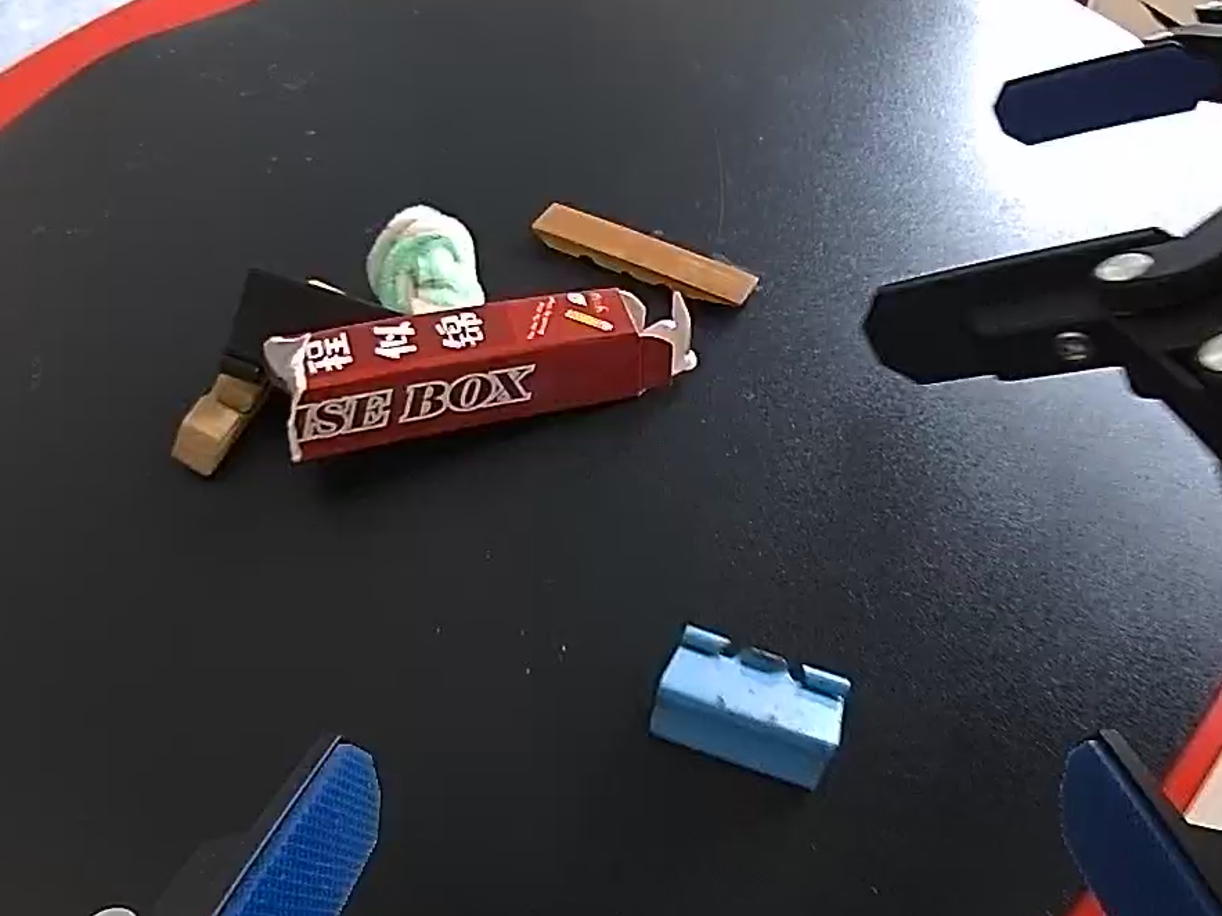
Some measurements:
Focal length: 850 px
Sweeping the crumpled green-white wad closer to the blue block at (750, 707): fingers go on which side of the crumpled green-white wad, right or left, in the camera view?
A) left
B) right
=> A
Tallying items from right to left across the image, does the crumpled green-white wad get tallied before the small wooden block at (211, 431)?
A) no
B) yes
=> B
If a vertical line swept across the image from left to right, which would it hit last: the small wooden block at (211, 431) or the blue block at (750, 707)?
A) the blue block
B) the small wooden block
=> A
